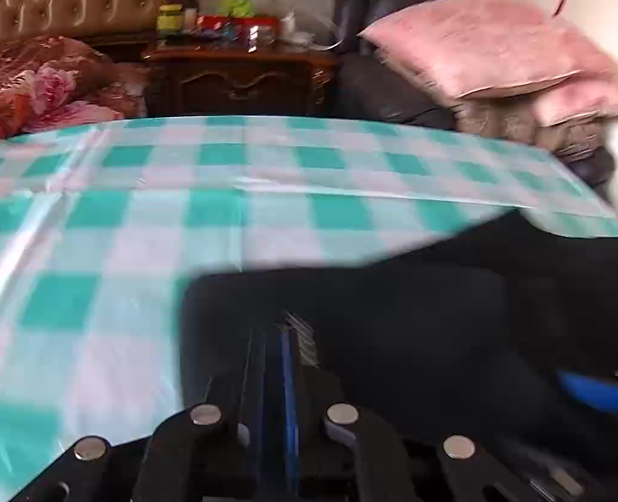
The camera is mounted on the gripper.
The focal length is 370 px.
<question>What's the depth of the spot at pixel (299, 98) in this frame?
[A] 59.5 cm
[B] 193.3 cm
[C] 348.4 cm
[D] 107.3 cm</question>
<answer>[D] 107.3 cm</answer>
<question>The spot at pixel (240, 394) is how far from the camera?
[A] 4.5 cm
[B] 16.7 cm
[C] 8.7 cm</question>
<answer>[C] 8.7 cm</answer>
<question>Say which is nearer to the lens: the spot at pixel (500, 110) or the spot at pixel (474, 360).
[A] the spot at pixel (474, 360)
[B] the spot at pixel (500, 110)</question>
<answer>[A] the spot at pixel (474, 360)</answer>
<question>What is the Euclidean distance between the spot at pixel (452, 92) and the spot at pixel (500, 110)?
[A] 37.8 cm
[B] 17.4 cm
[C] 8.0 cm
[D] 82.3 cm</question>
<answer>[B] 17.4 cm</answer>
